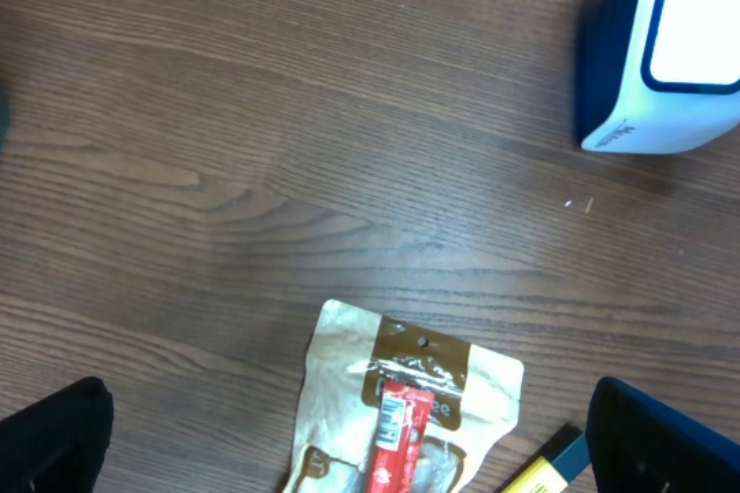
Along the approach axis, how far is the yellow highlighter ahead of the jaws (meters)? 0.142
What move in the plane perpendicular to the gripper's axis makes the tool tip face the yellow highlighter head-on (meters)? right by 0.150, down by 0.205
Fingertips to the snack bag at pixel (370, 349): how far (meters)? 0.224
